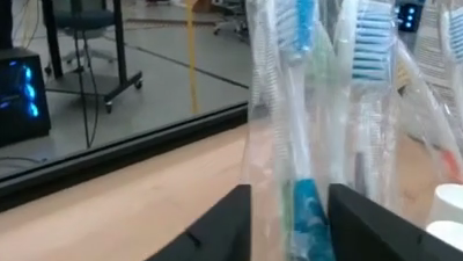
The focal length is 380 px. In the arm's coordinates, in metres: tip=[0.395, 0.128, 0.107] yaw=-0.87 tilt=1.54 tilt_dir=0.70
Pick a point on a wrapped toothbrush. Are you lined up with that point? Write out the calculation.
Wrapped toothbrush: pixel (299, 223)
Going straight down, the gripper lands at: (287, 197)
Offset right in the image: about 0.004 m
Offset up in the image: about -0.005 m
Image right, in the arm's axes = (cos(yaw), sin(yaw)) = (cos(-0.87), sin(-0.87)) = (0.645, -0.764)
Image up, in the arm's axes = (-sin(yaw), cos(yaw)) = (0.764, 0.645)
Move = offset right * image right + offset up * image up = 0.004 * (0.645, -0.764) + (-0.005) * (0.764, 0.645) = (-0.001, -0.006) m
Target = tip + move = (0.395, 0.128) + (-0.001, -0.006) = (0.394, 0.122) m
Length of the move = sqrt((-0.001)^2 + (-0.006)^2) = 0.006 m
Lined up (within 0.02 m)? 0.006 < 0.02, so yes
